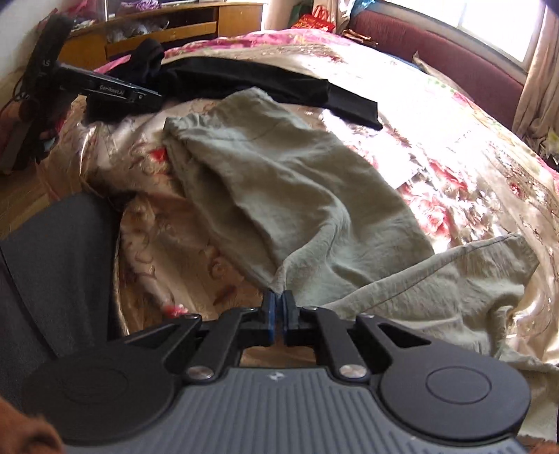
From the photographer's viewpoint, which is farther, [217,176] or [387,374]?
[217,176]

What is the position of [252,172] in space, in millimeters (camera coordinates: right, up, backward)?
(-23, 58, -234)

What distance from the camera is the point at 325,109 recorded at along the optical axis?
0.440 meters

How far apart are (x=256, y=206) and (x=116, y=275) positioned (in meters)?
0.174

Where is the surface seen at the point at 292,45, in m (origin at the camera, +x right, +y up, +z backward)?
(0.061, 0.744, -0.818)

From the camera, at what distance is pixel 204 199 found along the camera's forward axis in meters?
0.255

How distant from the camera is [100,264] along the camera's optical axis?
0.764 ft

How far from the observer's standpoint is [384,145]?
0.423 m

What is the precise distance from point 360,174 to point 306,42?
99.1 centimetres

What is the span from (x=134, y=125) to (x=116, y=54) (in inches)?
36.45

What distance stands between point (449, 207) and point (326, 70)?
0.515 m

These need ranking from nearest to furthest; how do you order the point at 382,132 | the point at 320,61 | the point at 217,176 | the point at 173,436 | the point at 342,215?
the point at 173,436
the point at 342,215
the point at 217,176
the point at 382,132
the point at 320,61

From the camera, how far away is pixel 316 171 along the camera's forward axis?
25.0 cm

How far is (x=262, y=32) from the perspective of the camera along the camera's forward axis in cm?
91.0

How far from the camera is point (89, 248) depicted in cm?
23.1

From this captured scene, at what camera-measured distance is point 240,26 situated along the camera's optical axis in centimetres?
114.8

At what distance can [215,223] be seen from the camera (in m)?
0.231

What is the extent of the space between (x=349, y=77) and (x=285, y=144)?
52.4cm

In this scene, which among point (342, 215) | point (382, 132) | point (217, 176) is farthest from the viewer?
point (382, 132)

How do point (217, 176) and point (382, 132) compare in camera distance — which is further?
point (382, 132)

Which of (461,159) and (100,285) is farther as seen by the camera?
(461,159)

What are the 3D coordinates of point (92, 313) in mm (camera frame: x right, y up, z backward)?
(-176, -74, -195)

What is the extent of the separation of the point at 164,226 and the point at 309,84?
386 mm
